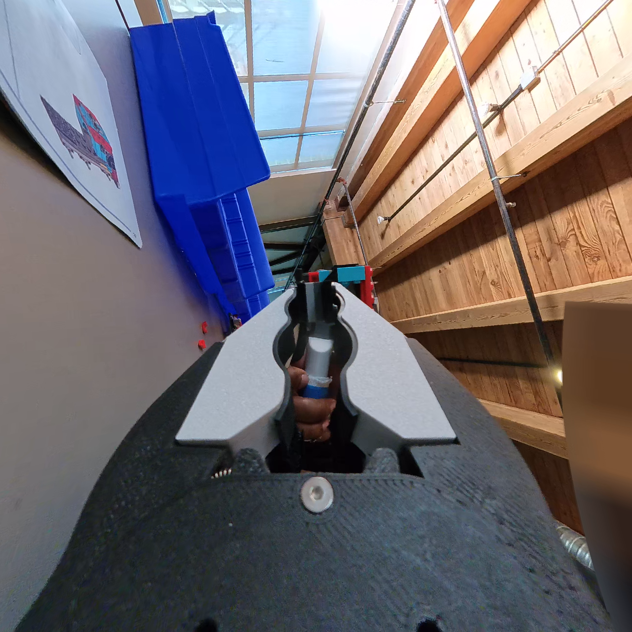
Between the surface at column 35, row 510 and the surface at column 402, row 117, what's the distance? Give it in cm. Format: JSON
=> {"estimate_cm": 451.9}
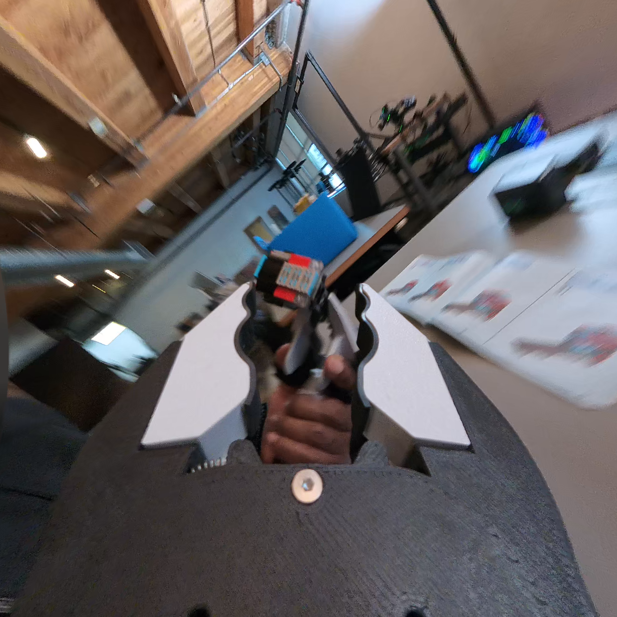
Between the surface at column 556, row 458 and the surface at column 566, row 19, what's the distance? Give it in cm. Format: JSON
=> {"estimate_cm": 304.6}
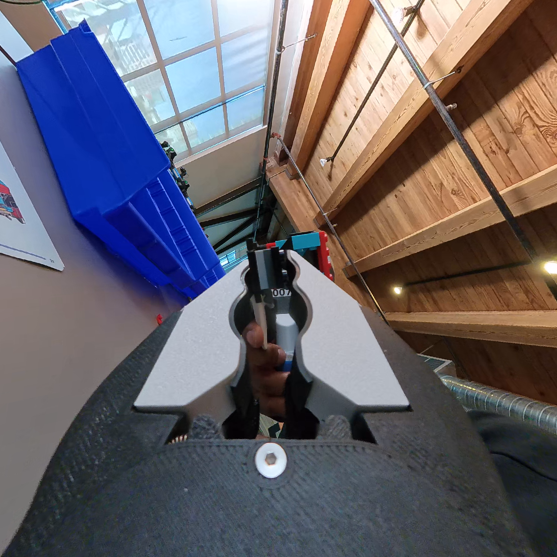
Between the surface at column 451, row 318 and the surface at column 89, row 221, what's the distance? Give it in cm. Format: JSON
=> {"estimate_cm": 410.5}
